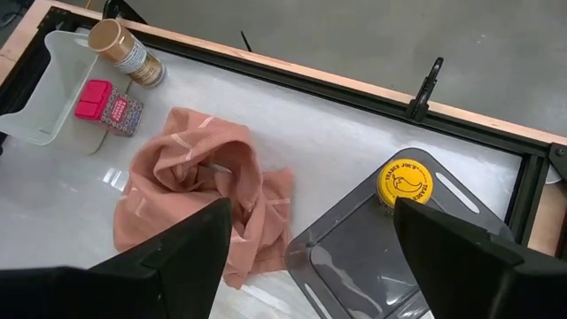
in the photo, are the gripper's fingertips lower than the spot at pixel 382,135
Yes
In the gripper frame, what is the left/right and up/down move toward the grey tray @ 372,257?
Right: 94 millimeters, down: 188 millimeters
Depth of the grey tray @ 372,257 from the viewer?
Roughly 365 millimeters
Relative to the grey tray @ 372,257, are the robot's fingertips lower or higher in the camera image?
Higher
